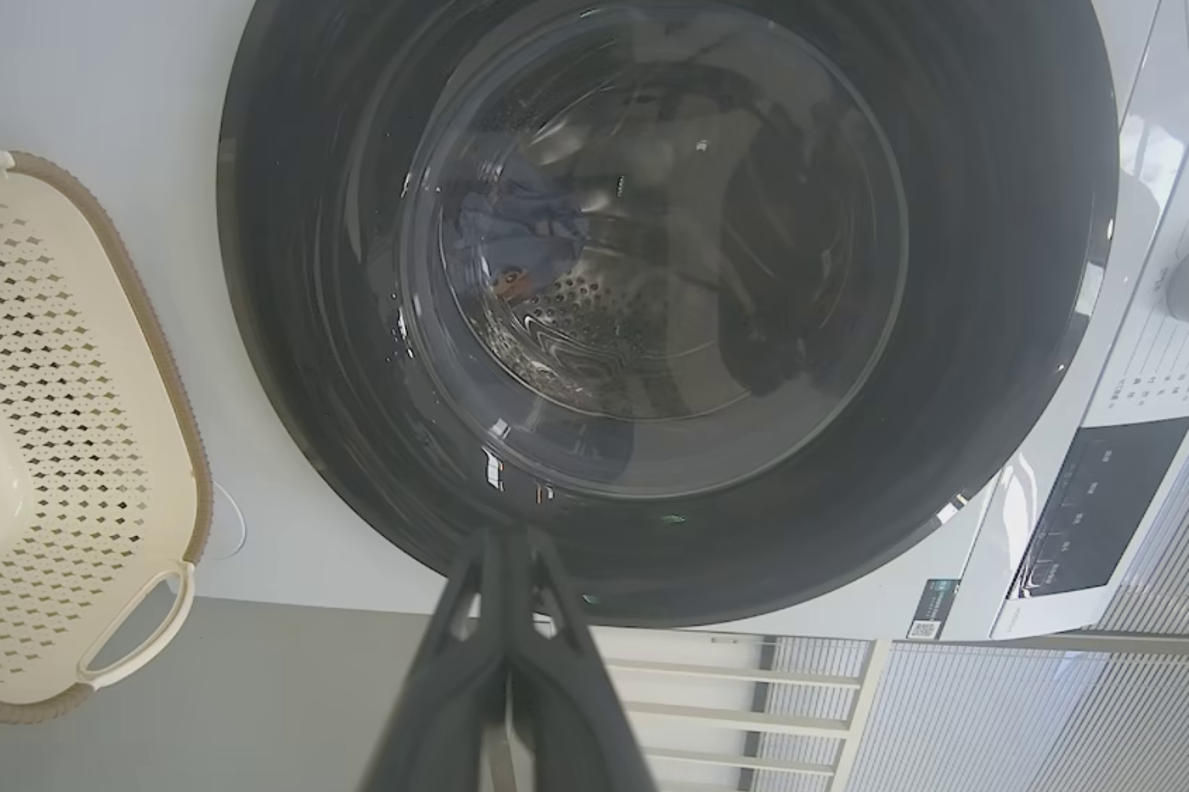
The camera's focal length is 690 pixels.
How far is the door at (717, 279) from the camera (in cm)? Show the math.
True size ≈ 44.2 cm
Endpoints: (228, 279), (1077, 279)
Apparent size = 1077 − 228 = 849 px
Depth = focal length × true size / apparent size = 690 × 44.2 / 849 = 35.9 cm
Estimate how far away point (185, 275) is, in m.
0.44
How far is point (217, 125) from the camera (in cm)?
38.7
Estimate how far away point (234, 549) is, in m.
0.58
